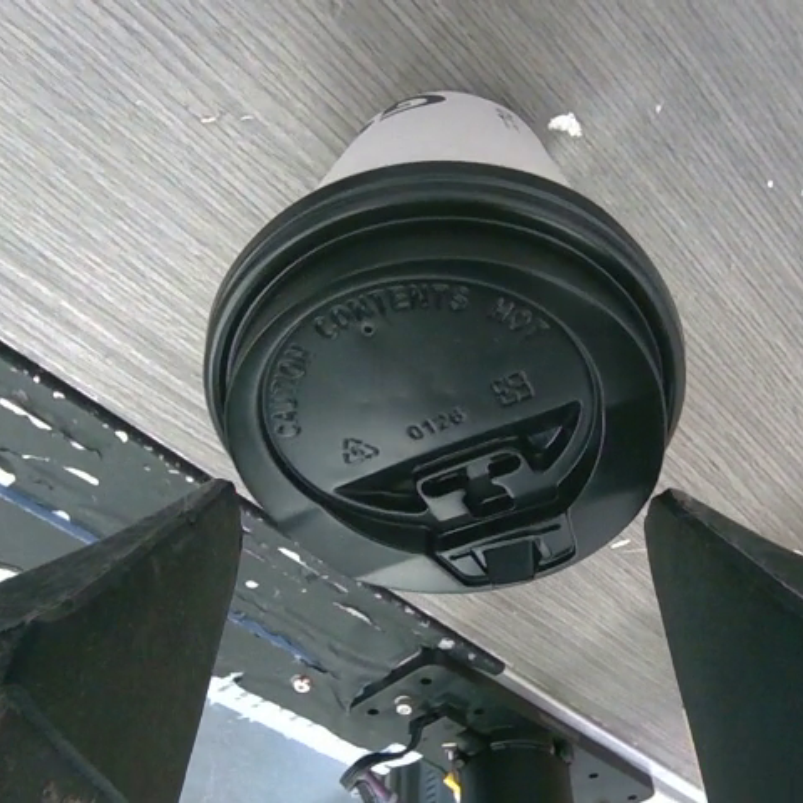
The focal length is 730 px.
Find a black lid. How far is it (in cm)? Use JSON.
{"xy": [442, 360], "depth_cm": 11.9}
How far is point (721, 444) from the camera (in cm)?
28.9
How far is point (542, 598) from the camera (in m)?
0.35
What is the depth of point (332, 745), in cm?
41.7
